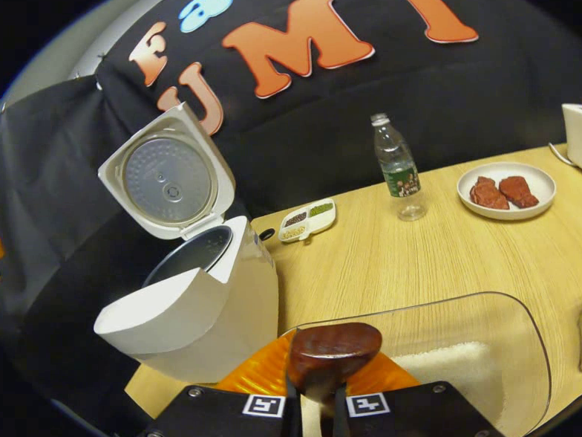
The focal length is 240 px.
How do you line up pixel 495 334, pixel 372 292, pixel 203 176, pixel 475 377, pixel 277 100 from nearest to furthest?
1. pixel 475 377
2. pixel 495 334
3. pixel 372 292
4. pixel 203 176
5. pixel 277 100

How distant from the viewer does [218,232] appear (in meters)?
0.399

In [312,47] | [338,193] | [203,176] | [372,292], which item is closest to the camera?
[372,292]

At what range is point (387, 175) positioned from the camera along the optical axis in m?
0.395

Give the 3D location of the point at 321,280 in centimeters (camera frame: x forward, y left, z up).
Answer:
(40.8, -5.4, -12.5)

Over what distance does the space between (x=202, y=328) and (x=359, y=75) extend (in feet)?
2.179

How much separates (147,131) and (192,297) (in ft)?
1.057

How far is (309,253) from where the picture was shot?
51.3cm

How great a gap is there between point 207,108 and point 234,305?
72.0 cm

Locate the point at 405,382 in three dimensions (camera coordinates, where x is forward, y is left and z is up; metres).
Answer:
(0.072, -0.049, -0.083)

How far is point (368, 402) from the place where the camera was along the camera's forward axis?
0.191 feet

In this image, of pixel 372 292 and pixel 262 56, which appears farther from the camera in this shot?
pixel 262 56

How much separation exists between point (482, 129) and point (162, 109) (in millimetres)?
1053

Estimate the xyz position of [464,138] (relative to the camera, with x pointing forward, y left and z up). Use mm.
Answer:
(480, -458, 253)

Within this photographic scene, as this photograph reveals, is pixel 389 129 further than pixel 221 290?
Yes

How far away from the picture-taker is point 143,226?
44.7 cm

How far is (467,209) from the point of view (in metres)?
0.355

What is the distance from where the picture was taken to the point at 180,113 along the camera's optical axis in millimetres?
307

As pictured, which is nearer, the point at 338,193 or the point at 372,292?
the point at 372,292

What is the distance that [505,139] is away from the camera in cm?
41.5

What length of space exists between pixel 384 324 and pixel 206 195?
37.6 cm

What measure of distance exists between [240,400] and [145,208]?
464mm

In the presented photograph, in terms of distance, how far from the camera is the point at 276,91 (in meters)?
0.592
